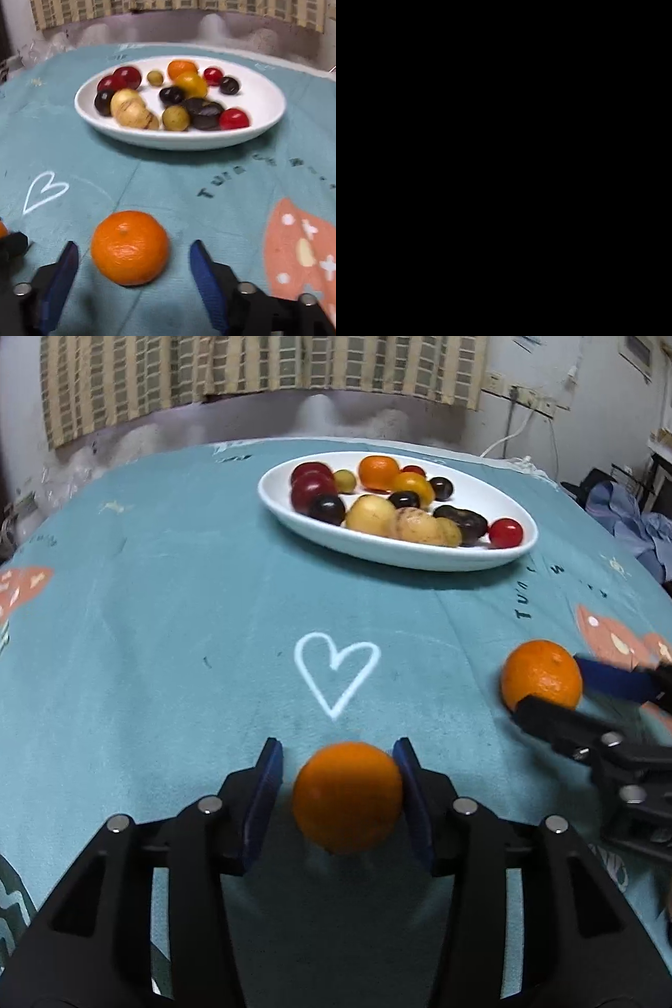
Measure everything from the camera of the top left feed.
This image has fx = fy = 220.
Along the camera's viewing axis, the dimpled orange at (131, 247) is 0.110 m out.
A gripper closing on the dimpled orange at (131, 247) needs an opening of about 0.044 m.
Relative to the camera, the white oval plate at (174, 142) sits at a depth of 0.172 m.
